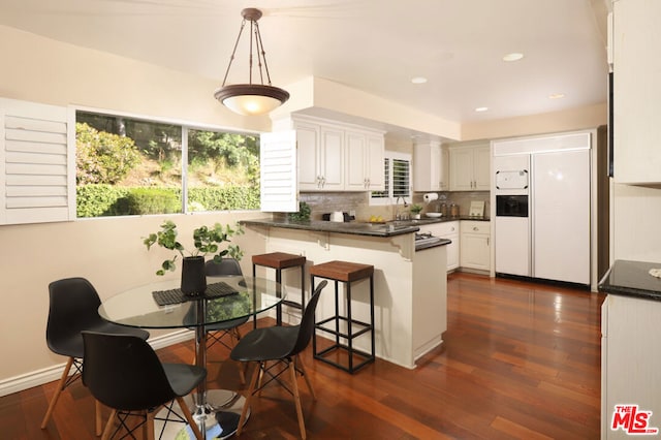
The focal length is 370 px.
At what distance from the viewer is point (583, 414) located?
2256 mm

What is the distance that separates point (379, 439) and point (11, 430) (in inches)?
86.0

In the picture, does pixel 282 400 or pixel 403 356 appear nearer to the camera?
pixel 282 400

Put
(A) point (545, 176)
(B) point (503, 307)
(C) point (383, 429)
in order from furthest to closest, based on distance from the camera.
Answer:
(A) point (545, 176), (B) point (503, 307), (C) point (383, 429)

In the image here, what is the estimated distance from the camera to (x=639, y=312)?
1.58 metres

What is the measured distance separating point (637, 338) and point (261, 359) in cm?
179

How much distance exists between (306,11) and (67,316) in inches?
99.4

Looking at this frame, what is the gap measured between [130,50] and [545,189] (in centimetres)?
536

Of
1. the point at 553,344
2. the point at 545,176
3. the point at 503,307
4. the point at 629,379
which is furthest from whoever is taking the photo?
the point at 545,176

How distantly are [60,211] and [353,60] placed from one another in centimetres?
268

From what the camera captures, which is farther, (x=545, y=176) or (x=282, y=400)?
(x=545, y=176)

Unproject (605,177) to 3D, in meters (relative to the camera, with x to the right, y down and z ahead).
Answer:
(3.91, -0.61, 5.27)

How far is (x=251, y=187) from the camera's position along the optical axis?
4.34 metres

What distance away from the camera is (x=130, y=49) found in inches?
118

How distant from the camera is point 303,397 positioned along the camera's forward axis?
251 centimetres

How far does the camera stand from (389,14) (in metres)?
2.50

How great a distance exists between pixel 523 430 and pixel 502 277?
4.14m

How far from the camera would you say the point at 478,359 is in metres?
3.04

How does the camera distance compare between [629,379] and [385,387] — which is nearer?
[629,379]

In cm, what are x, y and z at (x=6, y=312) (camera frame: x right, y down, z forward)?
(-232, 66, 266)

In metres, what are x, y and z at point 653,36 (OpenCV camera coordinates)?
(1.43, -0.81, 1.65)

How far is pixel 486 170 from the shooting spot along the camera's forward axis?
20.7 feet

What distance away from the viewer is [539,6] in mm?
2414
